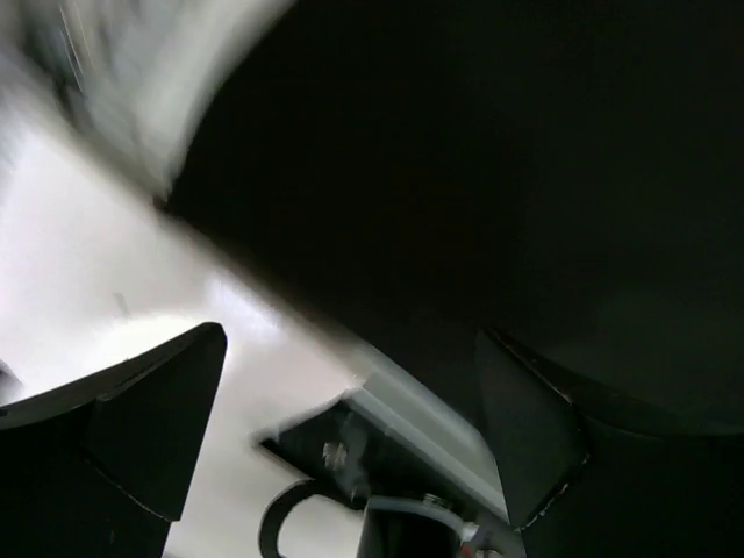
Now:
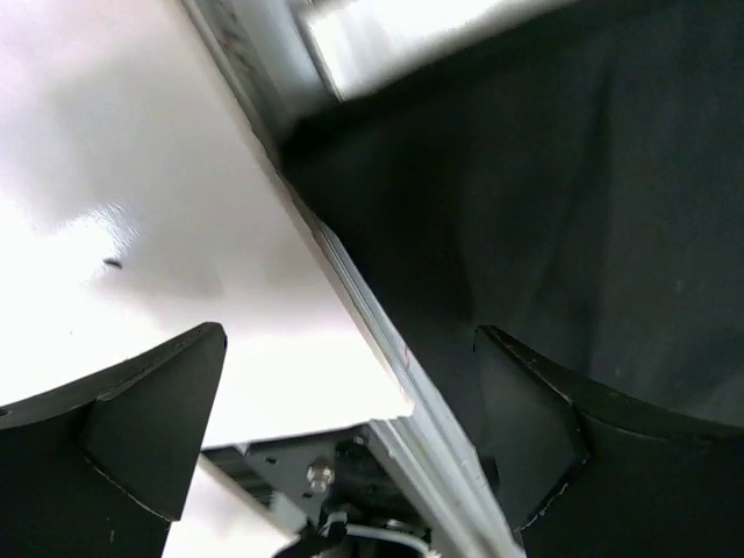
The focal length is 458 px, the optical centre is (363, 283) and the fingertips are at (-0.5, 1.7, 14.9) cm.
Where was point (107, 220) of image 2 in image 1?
[100, 263]
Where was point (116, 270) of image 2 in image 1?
[119, 300]
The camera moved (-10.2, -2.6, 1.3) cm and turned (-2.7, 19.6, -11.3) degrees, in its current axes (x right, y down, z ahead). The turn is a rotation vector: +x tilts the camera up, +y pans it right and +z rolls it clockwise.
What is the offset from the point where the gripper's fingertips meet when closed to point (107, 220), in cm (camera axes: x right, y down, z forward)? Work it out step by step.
In image 1: (100, 263)
Lens distortion: small
With the camera's turn undone = (100, 263) rotated by (2.7, -19.6, 11.3) degrees = (-158, 143)
Disparity in x = -158 - 107 = -265 px
Pixels from centre = -158 - 363 = -521 px
Depth = (focal length * move right - pixels from centre * move ahead) / disparity = (458 * (-10.2) - (-521) * 1.3) / (-265) = (-4671.6 - (-677.3)) / (-265) = -3994.3 / (-265) = 15.1 cm
Right of the camera = (x - centre x) * depth / focal length = (107 - 363) * 15.1 / 458 = -8.4 cm
Down from the camera = (y - centre y) * depth / focal length = (220 - 283) * 15.1 / 458 = -2.1 cm
From the fingertips = (right, down, depth) - fingertips = (-8.4, -2.1, 15.1) - (-0.5, 1.7, 14.9) = (-7.9, -3.8, 0.2) cm
Between the fingers? no
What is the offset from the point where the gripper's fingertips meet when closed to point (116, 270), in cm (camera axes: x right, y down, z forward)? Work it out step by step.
In image 1: (119, 300)
Lens distortion: small
With the camera's turn undone = (119, 300) rotated by (2.7, -19.6, 11.3) degrees = (-135, 198)
Disparity in x = -135 - 116 = -251 px
Pixels from centre = -135 - 363 = -498 px
Depth = (focal length * move right - pixels from centre * move ahead) / disparity = (458 * (-10.2) - (-498) * 1.3) / (-251) = (-4671.6 - (-647.4)) / (-251) = -4024.2 / (-251) = 16.0 cm
Right of the camera = (x - centre x) * depth / focal length = (116 - 363) * 16.0 / 458 = -8.6 cm
Down from the camera = (y - centre y) * depth / focal length = (270 - 283) * 16.0 / 458 = -0.5 cm
From the fingertips = (right, down, depth) - fingertips = (-8.6, -0.5, 16.0) - (-0.5, 1.7, 14.9) = (-8.1, -2.2, 1.1) cm
Between the fingers? no
